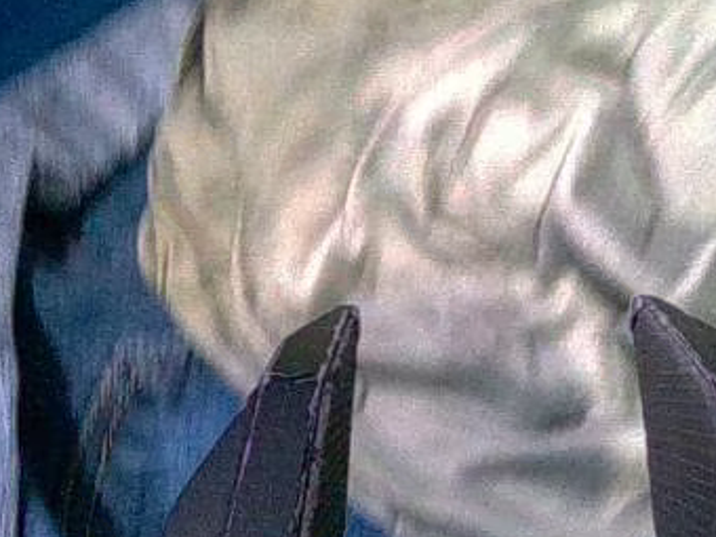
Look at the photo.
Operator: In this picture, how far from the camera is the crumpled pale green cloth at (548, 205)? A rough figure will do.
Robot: 171 millimetres.
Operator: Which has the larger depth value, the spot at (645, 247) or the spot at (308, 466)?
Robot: The spot at (645, 247).
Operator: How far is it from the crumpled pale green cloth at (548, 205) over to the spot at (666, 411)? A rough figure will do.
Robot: 78 millimetres.
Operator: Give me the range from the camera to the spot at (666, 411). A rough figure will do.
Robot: 98 millimetres.
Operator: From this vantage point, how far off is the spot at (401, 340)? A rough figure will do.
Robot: 179 millimetres.
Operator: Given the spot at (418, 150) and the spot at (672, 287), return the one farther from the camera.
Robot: The spot at (418, 150).
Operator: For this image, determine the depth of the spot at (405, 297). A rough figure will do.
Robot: 176 millimetres.
